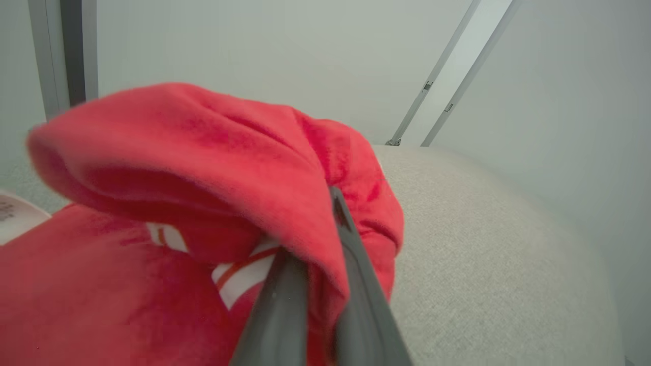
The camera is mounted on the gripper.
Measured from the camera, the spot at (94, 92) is 0.415 metres away.
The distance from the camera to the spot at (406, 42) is 0.829 metres.
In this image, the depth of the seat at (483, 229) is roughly 0.379 metres.
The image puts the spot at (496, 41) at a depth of 0.742 metres.
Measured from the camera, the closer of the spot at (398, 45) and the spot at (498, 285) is the spot at (498, 285).
